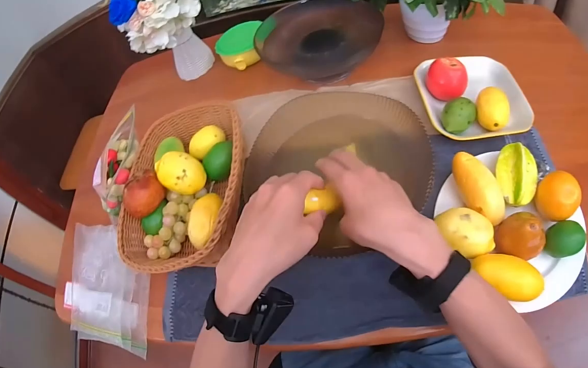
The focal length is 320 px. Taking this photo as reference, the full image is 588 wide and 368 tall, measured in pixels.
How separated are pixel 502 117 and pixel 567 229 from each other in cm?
20.9

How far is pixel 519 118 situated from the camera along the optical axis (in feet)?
1.416

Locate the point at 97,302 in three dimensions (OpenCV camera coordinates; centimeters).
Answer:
(-37.5, 21.5, 47.8)

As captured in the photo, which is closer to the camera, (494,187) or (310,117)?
(494,187)

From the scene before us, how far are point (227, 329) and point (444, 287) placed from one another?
214 millimetres

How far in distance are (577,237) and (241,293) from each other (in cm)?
43.3

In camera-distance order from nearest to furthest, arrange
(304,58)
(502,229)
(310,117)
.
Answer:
(502,229)
(310,117)
(304,58)

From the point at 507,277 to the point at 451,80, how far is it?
0.338 meters

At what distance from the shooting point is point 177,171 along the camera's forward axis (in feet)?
1.502

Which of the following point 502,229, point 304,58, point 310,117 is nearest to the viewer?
point 502,229

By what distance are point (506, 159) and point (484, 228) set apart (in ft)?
0.417

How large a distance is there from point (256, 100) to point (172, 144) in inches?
7.54

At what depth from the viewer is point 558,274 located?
0.315 meters

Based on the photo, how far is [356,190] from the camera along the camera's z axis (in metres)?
0.328

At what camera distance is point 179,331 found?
440mm

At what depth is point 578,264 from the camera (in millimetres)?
307

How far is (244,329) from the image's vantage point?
0.292 metres

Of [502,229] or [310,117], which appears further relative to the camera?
[310,117]

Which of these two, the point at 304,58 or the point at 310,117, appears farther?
the point at 304,58

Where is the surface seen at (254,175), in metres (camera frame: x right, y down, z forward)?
(-0.064, -0.013, 0.504)

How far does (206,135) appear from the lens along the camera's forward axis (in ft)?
1.763

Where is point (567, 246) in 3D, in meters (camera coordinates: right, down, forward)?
(0.360, 0.089, 0.301)

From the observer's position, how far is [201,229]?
0.440m
